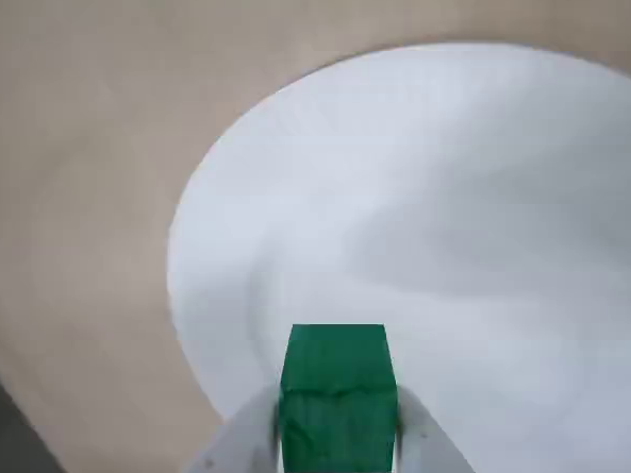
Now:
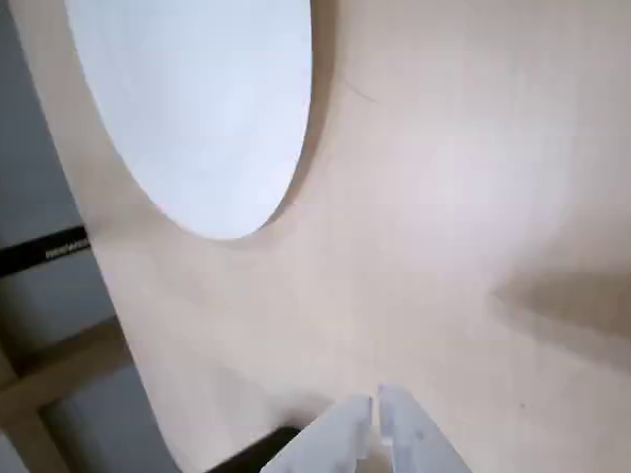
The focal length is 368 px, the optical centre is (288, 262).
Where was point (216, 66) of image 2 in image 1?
[558, 335]
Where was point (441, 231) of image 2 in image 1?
out of view
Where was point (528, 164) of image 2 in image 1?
out of view
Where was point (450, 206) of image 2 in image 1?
out of view
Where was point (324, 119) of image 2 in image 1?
out of view
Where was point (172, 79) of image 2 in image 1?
[457, 341]
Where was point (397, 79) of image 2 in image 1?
out of view
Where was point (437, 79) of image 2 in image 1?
out of view
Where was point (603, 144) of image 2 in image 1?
out of view
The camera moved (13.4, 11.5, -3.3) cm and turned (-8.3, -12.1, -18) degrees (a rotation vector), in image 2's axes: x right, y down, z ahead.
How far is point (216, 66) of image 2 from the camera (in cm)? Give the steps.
In image 1: (558, 335)
Lens distortion: small
Without the rotation = (558, 335) rotated by (8.3, 12.1, 18) degrees = (649, 395)
Disparity in x = 649 - 216 = 433 px
Pixels from centre = 649 - 288 = 361 px
Depth = (focal length * move right - pixels from centre * move ahead) / disparity = (368 * 13.4 - 361 * (-3.3)) / 433 = (4931.2 - (-1191.3)) / 433 = 6122.5 / 433 = 14.1 cm
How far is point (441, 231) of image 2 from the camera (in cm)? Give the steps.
In image 1: out of view, so can't triangulate
Depth: about 10.9 cm
